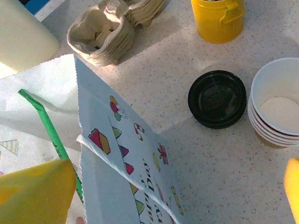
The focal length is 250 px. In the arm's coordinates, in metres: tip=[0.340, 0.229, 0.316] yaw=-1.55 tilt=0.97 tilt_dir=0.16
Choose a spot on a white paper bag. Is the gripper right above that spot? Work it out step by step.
White paper bag: at (114, 178)
Going straight down, the gripper lands at: (221, 201)
Gap right in the picture ≈ -0.059 m
Gap up in the picture ≈ 0.006 m
Picture right, in the arm's axes = (cos(yaw), sin(yaw)) = (cos(-1.55), sin(-1.55)) = (0.021, -1.000)
Picture up, in the arm's axes = (-sin(yaw), cos(yaw)) = (1.000, 0.021)
Move = gap right · picture right + gap up · picture up = -0.059 · (0.021, -1.000) + 0.006 · (1.000, 0.021) = (0.005, 0.059) m
New position = tip + move = (0.340, 0.229) + (0.005, 0.059) = (0.345, 0.288) m
Length of the move = √(0.005² + 0.059²) = 0.059 m
Lined up (within 0.02 m)? 0.059 ≥ 0.02, so no
